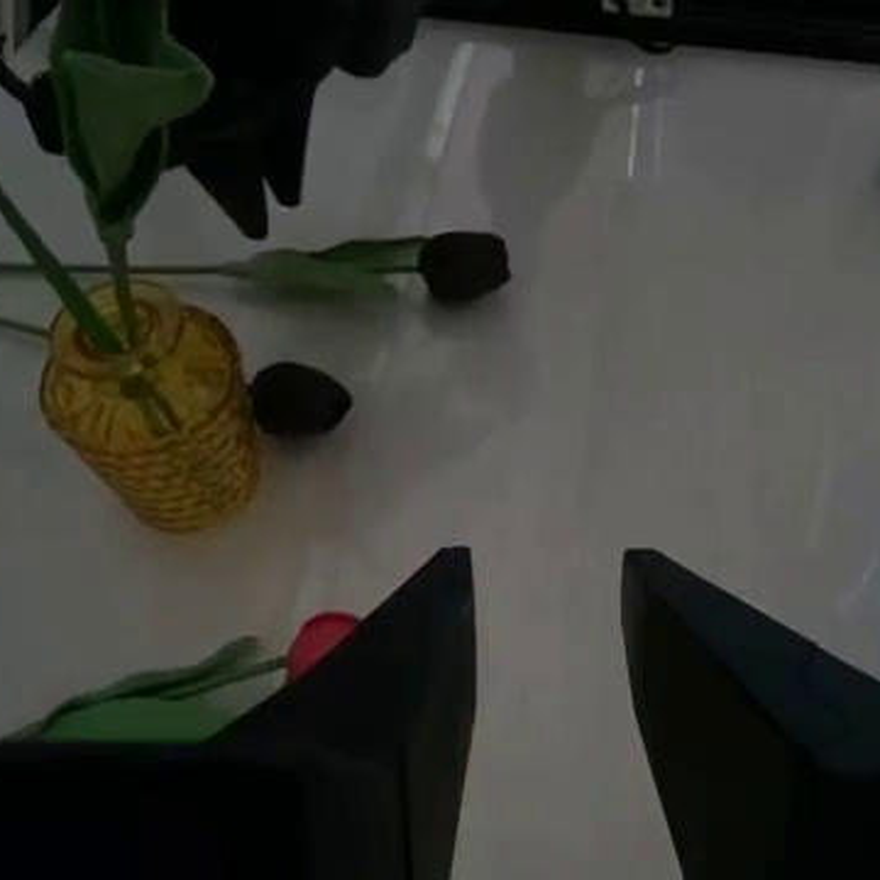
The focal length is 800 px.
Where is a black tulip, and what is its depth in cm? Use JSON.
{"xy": [463, 257], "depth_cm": 39.6}
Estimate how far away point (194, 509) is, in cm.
32.2
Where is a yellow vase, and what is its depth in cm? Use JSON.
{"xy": [143, 407], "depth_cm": 27.2}
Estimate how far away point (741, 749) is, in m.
0.069
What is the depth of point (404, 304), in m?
0.417
